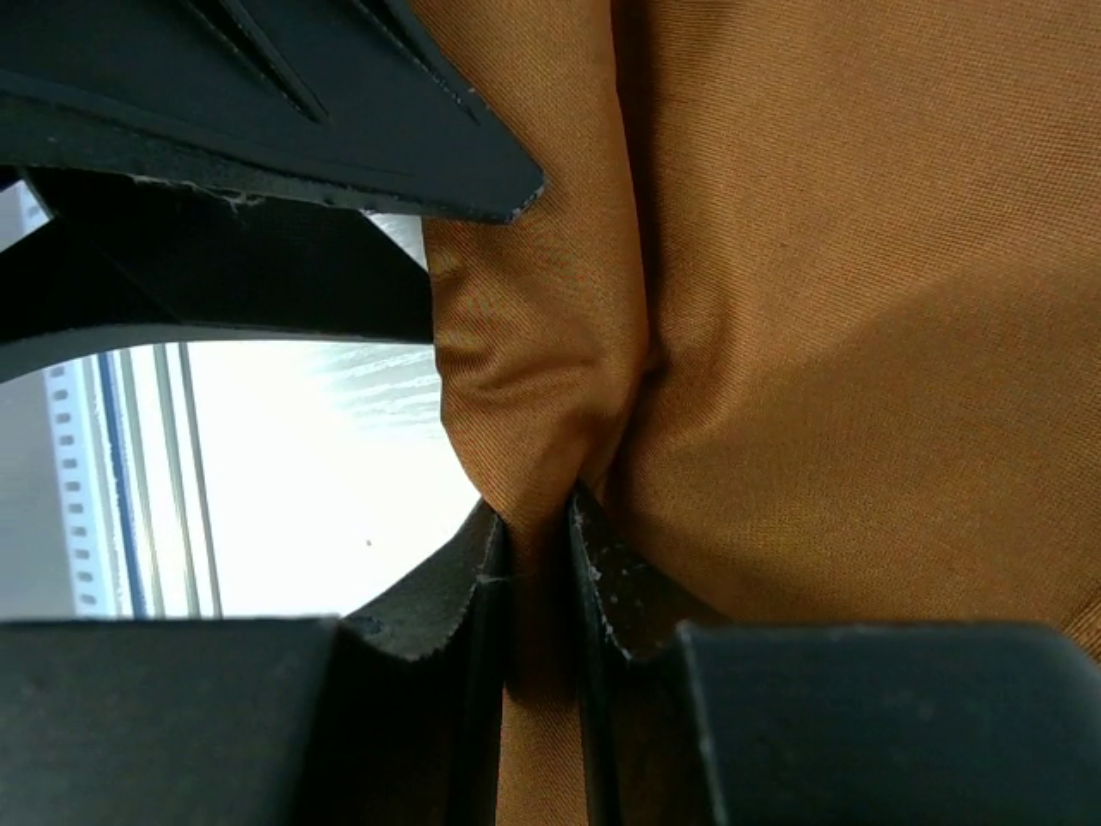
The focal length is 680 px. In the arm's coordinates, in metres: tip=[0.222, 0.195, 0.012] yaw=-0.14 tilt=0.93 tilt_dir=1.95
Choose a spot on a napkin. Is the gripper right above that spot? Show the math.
Napkin: at (826, 258)
Going straight down, the gripper lands at: (565, 499)
Gap right in the image ≈ 0.058 m
Gap up in the image ≈ 0.051 m
Image right, in the arm's axes = (cos(yaw), sin(yaw)) = (cos(-0.14), sin(-0.14)) = (0.990, -0.140)
Image up, in the arm's axes = (-sin(yaw), cos(yaw)) = (0.140, 0.990)
Move = gap right × image right + gap up × image up = 0.058 × (0.990, -0.140) + 0.051 × (0.140, 0.990) = (0.065, 0.042) m
Target = tip + move = (0.222, 0.195) + (0.065, 0.042) = (0.287, 0.237) m
Distance to move = √(0.065² + 0.042²) = 0.077 m
Lined up (within 0.02 m)? 0.077 ≥ 0.02, so no
